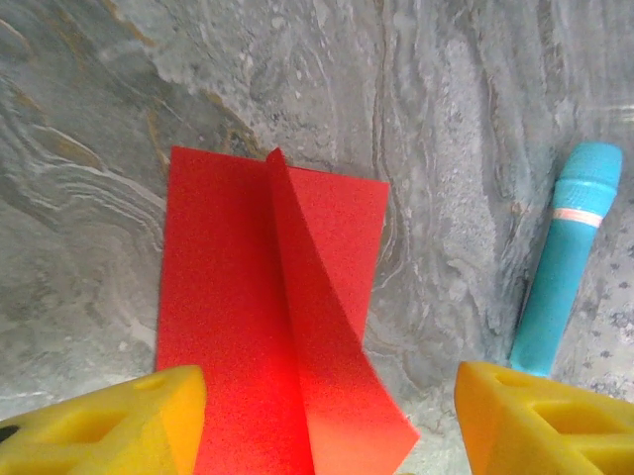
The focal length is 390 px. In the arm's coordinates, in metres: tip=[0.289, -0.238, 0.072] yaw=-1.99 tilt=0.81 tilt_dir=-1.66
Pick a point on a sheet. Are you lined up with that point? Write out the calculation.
Sheet: pixel (228, 297)
Going straight down, the gripper lands at: (213, 318)
Gap right in the picture ≈ 0.006 m
Gap up in the picture ≈ 0.006 m
Picture right, in the arm's axes = (cos(yaw), sin(yaw)) = (cos(-1.99), sin(-1.99)) = (-0.407, -0.913)
Picture up, in the arm's axes = (-sin(yaw), cos(yaw)) = (0.913, -0.407)
Move = gap right × picture right + gap up × picture up = 0.006 × (-0.407, -0.913) + 0.006 × (0.913, -0.407) = (0.003, -0.008) m
Target = tip + move = (0.289, -0.238) + (0.003, -0.008) = (0.292, -0.246) m
Length of the move = √(0.003² + (-0.008)²) = 0.009 m
Lined up (within 0.02 m)? 0.009 < 0.02, so yes
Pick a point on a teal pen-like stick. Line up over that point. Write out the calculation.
Teal pen-like stick: pixel (570, 257)
Going straight down, the gripper lands at: (213, 318)
Gap right in the picture ≈ 0.302 m
Gap up in the picture ≈ -0.030 m (as if seen from straight overhead; perspective puts the point's pixel above the landing spot)
Picture right, in the arm's axes = (cos(yaw), sin(yaw)) = (cos(-1.99), sin(-1.99)) = (-0.407, -0.913)
Picture up, in the arm's axes = (-sin(yaw), cos(yaw)) = (0.913, -0.407)
Move = gap right × picture right + gap up × picture up = 0.302 × (-0.407, -0.913) + (-0.030) × (0.913, -0.407) = (-0.150, -0.264) m
Target = tip + move = (0.289, -0.238) + (-0.150, -0.264) = (0.139, -0.502) m
Length of the move = √((-0.150)² + (-0.264)²) = 0.304 m
Already lined up (within 0.02 m)? 0.304 ≥ 0.02, so no
